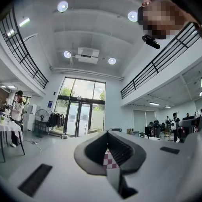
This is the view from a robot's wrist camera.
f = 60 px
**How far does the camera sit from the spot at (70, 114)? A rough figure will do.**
3.8 metres

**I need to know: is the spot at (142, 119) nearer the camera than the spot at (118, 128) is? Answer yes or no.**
no

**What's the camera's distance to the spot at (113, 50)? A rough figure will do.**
3.5 metres

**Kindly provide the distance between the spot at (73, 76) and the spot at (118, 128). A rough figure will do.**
5.1 metres

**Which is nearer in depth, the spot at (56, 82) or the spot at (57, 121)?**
the spot at (57, 121)

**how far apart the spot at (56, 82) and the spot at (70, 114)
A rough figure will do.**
2.8 metres

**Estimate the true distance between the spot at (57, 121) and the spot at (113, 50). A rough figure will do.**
5.9 metres

